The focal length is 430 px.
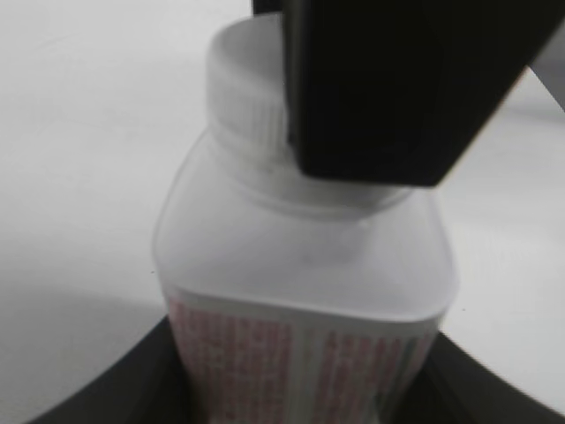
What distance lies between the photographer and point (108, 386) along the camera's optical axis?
76 mm

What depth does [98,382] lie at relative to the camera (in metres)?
0.077

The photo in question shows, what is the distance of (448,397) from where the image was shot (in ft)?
0.237

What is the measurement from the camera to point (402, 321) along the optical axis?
99 mm

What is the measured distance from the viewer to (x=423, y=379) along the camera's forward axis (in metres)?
0.083

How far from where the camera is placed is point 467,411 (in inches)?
2.66

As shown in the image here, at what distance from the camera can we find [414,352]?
0.286ft

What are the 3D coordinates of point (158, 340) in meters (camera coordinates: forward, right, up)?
(0.091, -0.027, -0.029)

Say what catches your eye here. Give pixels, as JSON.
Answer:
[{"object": "ribbed cap", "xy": [243, 84]}]

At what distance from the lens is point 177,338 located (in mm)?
92

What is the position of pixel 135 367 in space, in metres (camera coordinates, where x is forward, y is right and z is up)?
(0.082, -0.028, -0.031)
